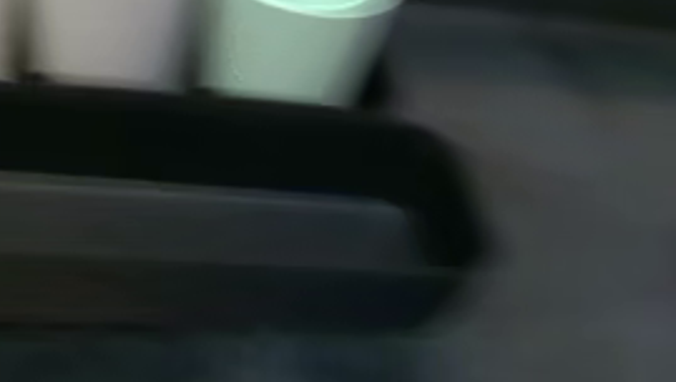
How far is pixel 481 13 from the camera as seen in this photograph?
59.0cm

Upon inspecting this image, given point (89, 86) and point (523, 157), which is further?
point (523, 157)

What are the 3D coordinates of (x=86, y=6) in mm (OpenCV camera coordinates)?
(-102, -75, 324)

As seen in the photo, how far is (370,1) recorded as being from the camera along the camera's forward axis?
1.263 ft

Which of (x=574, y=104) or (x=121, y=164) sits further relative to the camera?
(x=574, y=104)

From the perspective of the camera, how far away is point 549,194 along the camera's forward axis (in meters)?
0.429

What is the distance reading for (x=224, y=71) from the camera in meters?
0.377

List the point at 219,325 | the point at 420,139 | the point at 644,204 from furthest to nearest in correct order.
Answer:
1. the point at 644,204
2. the point at 420,139
3. the point at 219,325

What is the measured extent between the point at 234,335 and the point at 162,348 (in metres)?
0.028

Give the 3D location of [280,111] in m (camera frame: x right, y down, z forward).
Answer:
(-0.025, -0.034, 0.345)

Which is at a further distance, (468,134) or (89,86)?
(468,134)

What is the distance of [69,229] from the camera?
325 millimetres

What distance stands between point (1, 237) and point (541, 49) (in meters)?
0.389

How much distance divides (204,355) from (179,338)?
0.038 feet

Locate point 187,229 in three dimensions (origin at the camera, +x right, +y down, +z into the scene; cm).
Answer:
(-6.4, 1.6, 34.2)

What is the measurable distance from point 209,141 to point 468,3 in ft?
1.002

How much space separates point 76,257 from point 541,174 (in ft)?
0.874

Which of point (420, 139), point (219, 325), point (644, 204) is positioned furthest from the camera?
point (644, 204)

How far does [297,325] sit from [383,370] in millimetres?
37

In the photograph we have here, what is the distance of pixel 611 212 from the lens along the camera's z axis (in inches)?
16.96

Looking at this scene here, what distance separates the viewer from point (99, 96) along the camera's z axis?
324mm

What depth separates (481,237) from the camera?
0.328 metres

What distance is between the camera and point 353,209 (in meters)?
0.379
